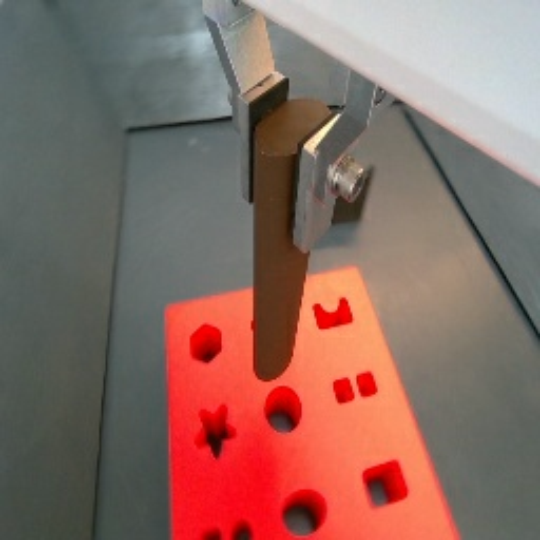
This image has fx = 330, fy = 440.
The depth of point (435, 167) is 22.3 inches.
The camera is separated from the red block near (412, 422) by 12.2 inches.
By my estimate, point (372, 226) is 19.6 inches from the camera.
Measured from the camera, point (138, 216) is 19.5 inches away.
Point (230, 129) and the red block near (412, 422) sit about 18.4 inches from each other.
